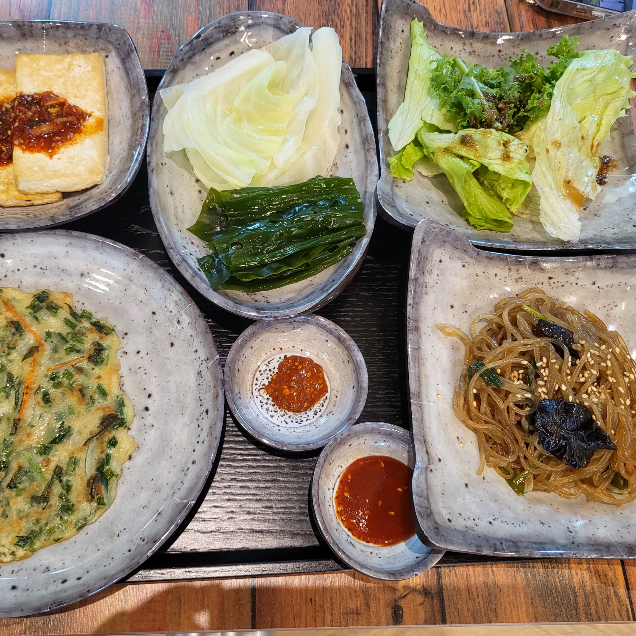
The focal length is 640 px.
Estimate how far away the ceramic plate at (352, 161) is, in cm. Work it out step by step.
Edges: (260, 11), (260, 320)
Real size ≈ 21.6 cm
Size in pixels = 320 - 11 = 309 px
Distance = focal length × real size / size in pixels = 640 × 21.6 / 309 = 44.7 cm
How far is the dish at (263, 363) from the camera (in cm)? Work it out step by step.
Edges: (224, 382), (368, 382)
Real size ≈ 9.0 cm
Size in pixels = 368 - 224 = 144 px
Distance = focal length × real size / size in pixels = 640 × 9.0 / 144 = 40.0 cm
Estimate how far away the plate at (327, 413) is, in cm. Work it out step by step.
Edges: (224, 381), (368, 381)
Real size ≈ 9.0 cm
Size in pixels = 368 - 224 = 144 px
Distance = focal length × real size / size in pixels = 640 × 9.0 / 144 = 40.0 cm
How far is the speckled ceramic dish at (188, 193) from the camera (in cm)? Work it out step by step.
Edges: (262, 11), (262, 319)
Real size ≈ 21.6 cm
Size in pixels = 319 - 11 = 308 px
Distance = focal length × real size / size in pixels = 640 × 21.6 / 308 = 44.9 cm
